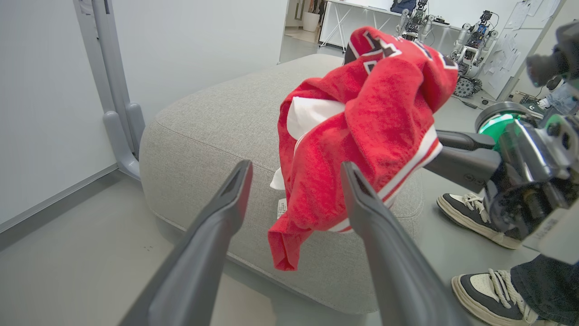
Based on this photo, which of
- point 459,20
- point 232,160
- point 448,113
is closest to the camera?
point 232,160

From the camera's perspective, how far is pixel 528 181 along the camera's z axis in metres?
0.111

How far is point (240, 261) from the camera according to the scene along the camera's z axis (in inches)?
17.03

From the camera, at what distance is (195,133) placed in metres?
0.386

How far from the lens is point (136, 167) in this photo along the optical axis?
2.096ft

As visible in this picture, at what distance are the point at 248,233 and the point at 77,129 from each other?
49.9 cm

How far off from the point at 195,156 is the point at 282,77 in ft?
1.205

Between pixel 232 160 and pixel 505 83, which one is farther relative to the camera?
pixel 505 83

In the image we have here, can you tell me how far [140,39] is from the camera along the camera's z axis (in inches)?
22.70

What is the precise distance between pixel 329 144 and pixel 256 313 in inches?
19.20

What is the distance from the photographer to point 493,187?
131 mm

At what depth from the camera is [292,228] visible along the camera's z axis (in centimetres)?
14.2

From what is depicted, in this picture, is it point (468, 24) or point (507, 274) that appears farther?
point (468, 24)

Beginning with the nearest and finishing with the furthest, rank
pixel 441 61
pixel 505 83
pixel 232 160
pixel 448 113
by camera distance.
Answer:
pixel 441 61, pixel 232 160, pixel 448 113, pixel 505 83

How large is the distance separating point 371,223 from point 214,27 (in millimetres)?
923

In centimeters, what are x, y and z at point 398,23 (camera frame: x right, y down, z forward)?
(161.6, -196.5, 324.2)

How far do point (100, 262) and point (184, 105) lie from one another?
0.407 metres

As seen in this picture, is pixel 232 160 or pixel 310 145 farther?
pixel 232 160

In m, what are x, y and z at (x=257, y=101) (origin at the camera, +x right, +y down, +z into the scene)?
(-0.068, -0.116, 0.470)

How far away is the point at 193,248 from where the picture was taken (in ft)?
0.210

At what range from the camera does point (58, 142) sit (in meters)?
0.482

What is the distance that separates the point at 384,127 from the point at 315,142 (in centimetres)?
4.0

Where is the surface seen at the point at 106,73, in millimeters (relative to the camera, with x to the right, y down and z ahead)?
(-463, -208, 541)
